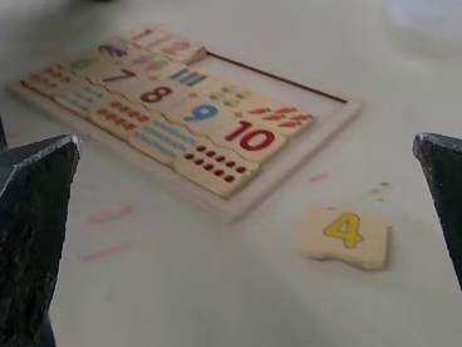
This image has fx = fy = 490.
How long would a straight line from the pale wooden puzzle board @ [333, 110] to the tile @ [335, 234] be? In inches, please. About 4.1 inches
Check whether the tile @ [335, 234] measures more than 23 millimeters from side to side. Yes
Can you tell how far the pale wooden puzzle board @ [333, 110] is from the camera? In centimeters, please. About 29.2 centimeters
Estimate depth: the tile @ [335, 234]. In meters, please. About 0.206 meters
